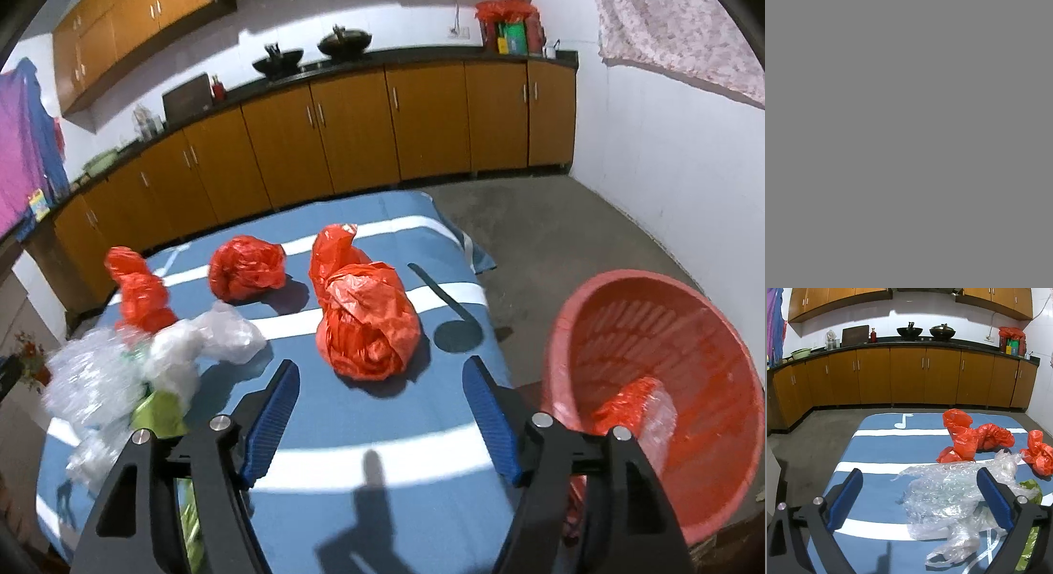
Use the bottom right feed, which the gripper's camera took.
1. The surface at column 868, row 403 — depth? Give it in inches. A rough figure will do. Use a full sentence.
Measured from the camera, the surface at column 868, row 403 is 67 inches away.
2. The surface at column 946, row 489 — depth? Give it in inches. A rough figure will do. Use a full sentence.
Measured from the camera, the surface at column 946, row 489 is 6 inches away.
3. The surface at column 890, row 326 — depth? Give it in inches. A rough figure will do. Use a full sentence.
Measured from the camera, the surface at column 890, row 326 is 65 inches away.
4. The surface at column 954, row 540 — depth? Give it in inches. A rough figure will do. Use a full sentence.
Measured from the camera, the surface at column 954, row 540 is 5 inches away.
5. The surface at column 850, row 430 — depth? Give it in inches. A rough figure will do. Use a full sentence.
Measured from the camera, the surface at column 850, row 430 is 54 inches away.
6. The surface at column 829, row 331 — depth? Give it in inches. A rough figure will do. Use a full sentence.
Measured from the camera, the surface at column 829, row 331 is 57 inches away.
